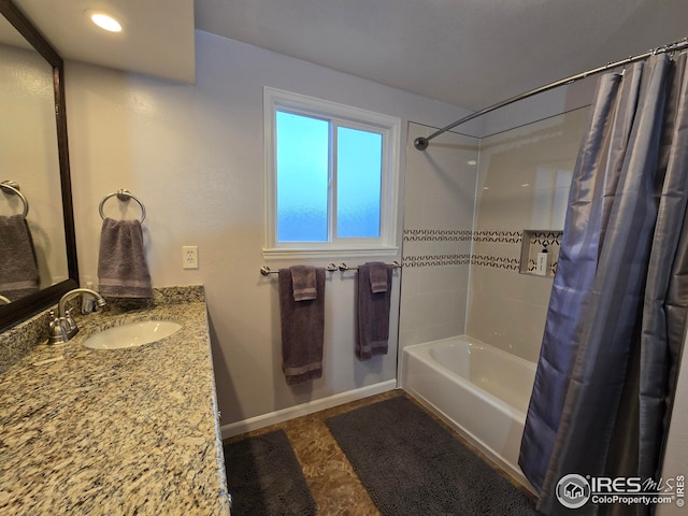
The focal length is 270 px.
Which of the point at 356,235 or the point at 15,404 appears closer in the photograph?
the point at 15,404

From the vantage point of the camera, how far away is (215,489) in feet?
1.50

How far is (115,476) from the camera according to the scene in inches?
18.9

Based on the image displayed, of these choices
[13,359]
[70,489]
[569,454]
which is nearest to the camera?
[70,489]

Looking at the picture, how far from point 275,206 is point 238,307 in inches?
25.7

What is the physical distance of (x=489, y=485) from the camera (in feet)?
4.61

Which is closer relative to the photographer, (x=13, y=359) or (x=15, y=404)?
(x=15, y=404)

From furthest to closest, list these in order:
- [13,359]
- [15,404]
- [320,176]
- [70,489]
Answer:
[320,176] → [13,359] → [15,404] → [70,489]

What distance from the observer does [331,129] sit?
183 cm

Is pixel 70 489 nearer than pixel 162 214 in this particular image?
Yes

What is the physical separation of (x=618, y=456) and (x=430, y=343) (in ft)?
4.38

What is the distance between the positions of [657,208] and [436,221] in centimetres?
135

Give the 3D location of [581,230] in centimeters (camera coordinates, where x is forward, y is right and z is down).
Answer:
(106, 92, -11)

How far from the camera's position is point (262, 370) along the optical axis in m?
1.76

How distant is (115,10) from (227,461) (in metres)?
2.13

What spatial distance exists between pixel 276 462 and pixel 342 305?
3.20 ft

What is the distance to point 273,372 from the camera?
5.88 ft

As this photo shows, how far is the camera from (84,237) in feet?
4.30

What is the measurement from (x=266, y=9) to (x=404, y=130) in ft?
3.66

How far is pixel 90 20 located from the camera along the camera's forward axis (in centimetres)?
101

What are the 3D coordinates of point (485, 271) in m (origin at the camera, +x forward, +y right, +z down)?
(2.33, 1.21, 0.12)

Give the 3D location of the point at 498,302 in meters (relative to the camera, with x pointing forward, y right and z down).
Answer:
(2.23, 1.26, 0.37)

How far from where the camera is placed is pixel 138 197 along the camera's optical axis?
4.49 ft
